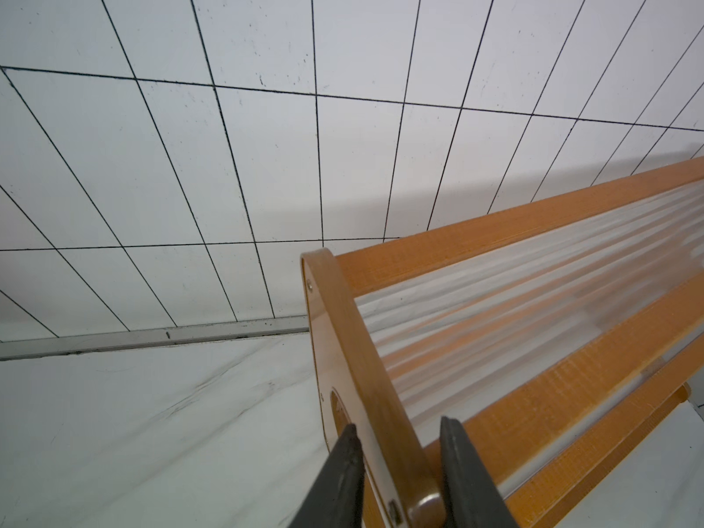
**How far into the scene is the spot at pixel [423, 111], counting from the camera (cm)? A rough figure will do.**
about 27 cm

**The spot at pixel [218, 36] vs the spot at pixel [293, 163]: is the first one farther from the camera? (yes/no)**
no

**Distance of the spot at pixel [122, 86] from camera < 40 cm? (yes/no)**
yes

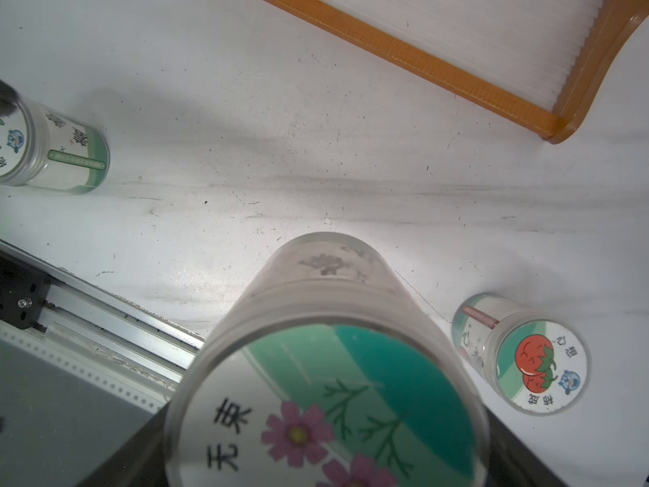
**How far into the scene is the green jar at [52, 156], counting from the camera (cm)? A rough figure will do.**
about 27 cm

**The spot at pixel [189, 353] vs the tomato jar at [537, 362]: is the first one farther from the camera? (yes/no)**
yes

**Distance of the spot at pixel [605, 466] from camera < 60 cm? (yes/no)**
yes

